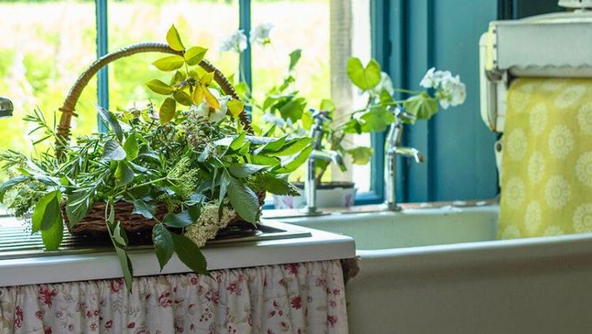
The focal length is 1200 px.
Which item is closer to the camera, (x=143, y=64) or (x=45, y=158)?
(x=45, y=158)

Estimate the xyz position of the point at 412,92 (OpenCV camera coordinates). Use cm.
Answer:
(27, -18, 288)

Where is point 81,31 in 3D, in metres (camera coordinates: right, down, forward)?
(-0.46, -0.29, 2.58)

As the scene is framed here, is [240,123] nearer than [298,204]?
Yes

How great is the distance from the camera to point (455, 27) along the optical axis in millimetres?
2903

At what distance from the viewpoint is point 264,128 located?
259 centimetres

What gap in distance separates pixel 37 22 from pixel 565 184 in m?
1.15

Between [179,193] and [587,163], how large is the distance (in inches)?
39.7

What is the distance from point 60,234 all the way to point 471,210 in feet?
3.98

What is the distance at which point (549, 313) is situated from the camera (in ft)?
7.07

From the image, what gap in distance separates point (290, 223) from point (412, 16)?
2.95ft

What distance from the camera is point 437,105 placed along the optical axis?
2.78 metres

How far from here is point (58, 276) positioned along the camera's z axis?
169 cm

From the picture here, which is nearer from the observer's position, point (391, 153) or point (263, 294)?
point (263, 294)

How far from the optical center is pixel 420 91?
2950mm

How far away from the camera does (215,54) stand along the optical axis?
2759 millimetres

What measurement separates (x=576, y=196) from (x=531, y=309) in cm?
42

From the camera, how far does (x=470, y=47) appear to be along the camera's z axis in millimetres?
2886

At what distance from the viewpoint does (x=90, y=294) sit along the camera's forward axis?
1702 millimetres

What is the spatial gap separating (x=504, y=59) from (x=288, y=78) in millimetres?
458

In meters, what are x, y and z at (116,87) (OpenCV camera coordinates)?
(-0.39, -0.17, 2.61)
